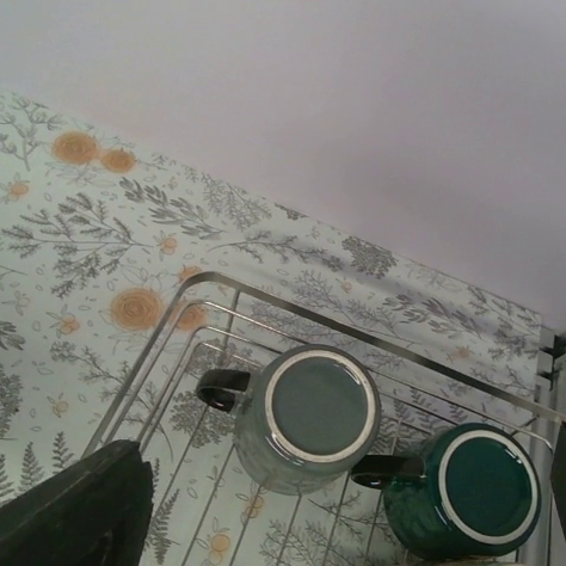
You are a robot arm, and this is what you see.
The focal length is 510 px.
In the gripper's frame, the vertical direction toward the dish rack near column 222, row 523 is down.
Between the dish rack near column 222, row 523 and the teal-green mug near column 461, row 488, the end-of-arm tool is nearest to the teal-green mug.
